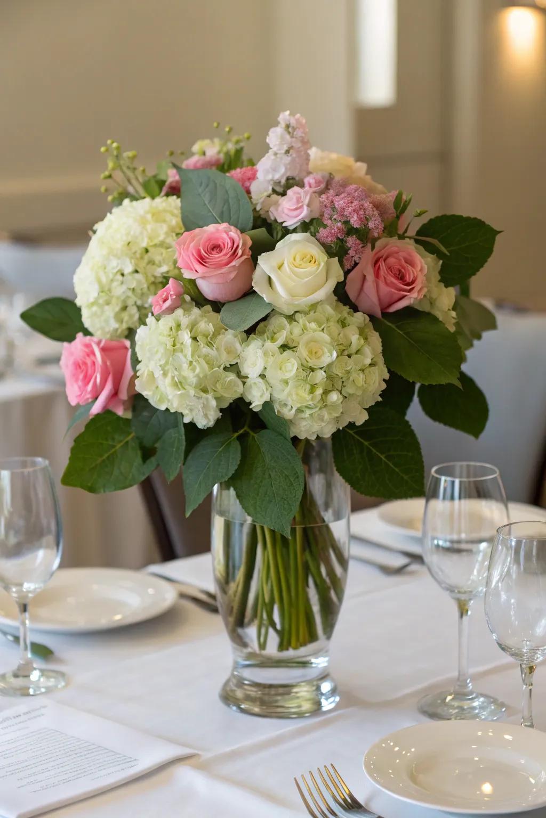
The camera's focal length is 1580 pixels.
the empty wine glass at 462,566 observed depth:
1.40 metres.
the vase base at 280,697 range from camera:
1.38 metres.
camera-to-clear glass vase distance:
1.38 metres.
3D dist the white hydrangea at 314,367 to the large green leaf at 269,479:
0.11 metres.
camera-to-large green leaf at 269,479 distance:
1.32 metres.
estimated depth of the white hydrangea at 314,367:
1.28 metres.
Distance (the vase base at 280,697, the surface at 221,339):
0.33 metres.
